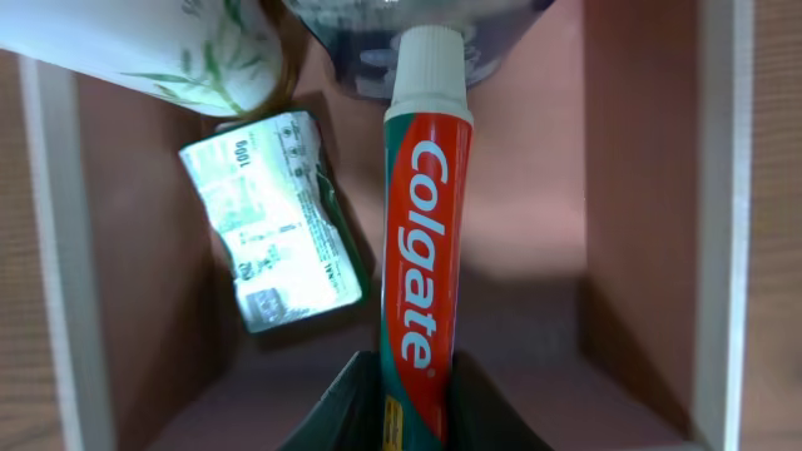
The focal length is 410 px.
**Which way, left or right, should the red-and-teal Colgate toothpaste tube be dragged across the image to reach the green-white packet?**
left

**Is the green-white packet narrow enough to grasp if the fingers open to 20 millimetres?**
no

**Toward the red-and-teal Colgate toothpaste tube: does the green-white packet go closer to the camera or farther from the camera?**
closer

